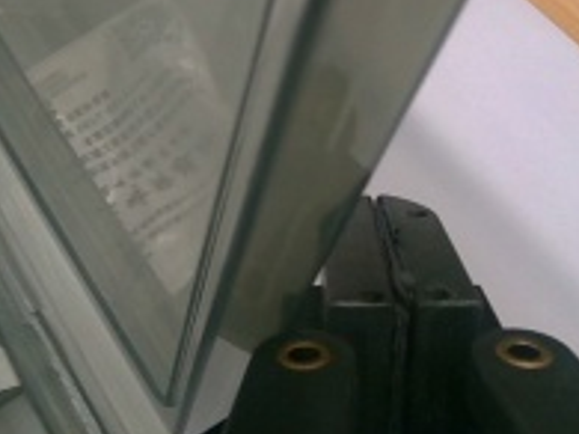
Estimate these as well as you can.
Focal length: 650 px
camera-to-spot at pixel (446, 123) minus camera-to-spot at pixel (473, 316)? No need to be exact. Spell it out. Answer: thirteen centimetres
the depth at the spot at pixel (345, 402)? No need to be exact. Spell it out. Answer: six centimetres
What's the straight distance from the spot at pixel (446, 123) over to the spot at pixel (345, 402)? No need to be exact. Spell it out. Answer: sixteen centimetres
How far from the spot at pixel (354, 319) is the spot at pixel (512, 96)? No need to be exact. Spell it out. Answer: sixteen centimetres
Which is farther out, the spot at pixel (512, 96) or the spot at pixel (354, 319)? Answer: the spot at pixel (512, 96)
Guess how far the spot at pixel (452, 135) is from the lens. No need to be exact. Spell it out. Answer: twenty-one centimetres
What is the depth value of the spot at pixel (565, 379)? No need to be exact. Spell it out. Answer: seven centimetres
